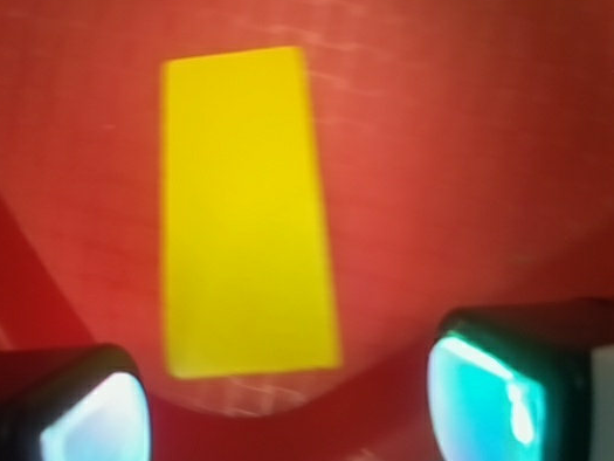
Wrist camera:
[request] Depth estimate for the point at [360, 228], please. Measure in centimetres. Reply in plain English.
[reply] The depth is 9.8 cm.
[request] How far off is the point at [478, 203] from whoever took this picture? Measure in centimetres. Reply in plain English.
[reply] 9.7 cm.
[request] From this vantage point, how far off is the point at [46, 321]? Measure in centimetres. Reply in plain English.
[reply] It's roughly 9.1 cm from the lens.
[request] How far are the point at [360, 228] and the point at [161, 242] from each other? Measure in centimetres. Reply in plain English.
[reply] 5.1 cm or so.
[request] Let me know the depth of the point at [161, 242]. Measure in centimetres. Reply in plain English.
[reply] It's about 9.8 cm away.
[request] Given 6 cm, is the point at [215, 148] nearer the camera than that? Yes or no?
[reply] no
